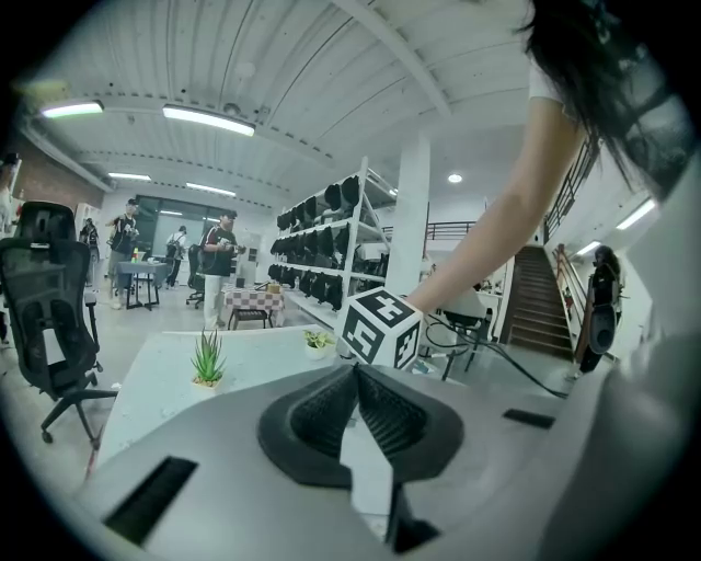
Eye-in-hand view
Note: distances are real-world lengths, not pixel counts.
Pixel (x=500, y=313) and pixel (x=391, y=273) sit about 2.2 meters from each other.
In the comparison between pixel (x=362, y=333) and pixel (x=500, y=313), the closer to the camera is pixel (x=362, y=333).
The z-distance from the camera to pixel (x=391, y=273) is 1.5 meters.
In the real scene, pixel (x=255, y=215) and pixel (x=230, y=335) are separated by 5.1 meters, point to point.
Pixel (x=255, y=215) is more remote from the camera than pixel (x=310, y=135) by 2.4 meters.
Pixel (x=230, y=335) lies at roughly 0.5 meters from the camera.
